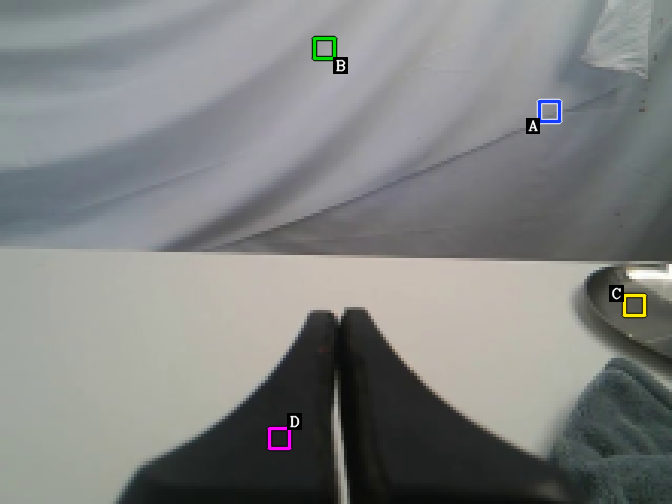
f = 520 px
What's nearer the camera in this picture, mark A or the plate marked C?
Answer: plate marked C
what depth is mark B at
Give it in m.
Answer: 0.651
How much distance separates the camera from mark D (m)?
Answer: 0.065
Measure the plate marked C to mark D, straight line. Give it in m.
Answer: 0.447
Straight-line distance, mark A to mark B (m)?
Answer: 0.324
